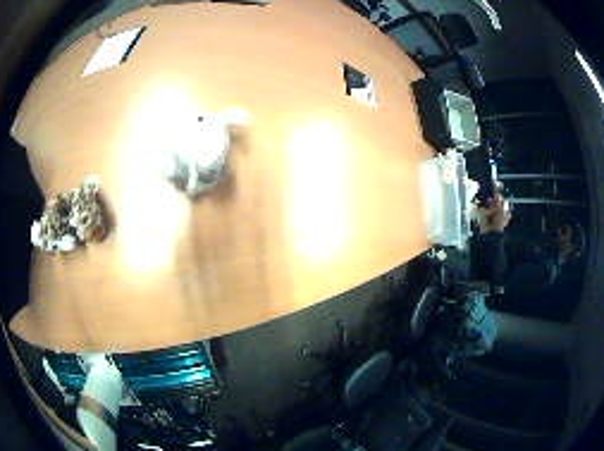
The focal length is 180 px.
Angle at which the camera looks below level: 60 deg
